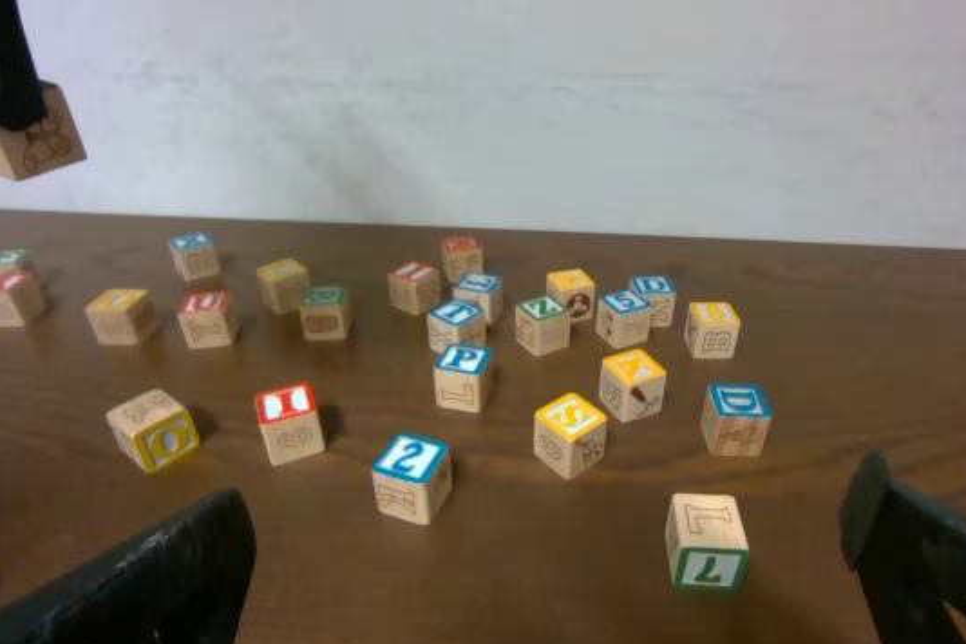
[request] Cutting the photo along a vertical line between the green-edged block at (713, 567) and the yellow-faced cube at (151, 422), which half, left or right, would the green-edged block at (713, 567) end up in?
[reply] right
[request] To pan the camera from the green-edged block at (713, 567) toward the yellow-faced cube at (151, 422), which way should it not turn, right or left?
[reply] right
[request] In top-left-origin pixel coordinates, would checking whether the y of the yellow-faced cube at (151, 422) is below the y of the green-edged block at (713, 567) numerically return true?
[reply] yes
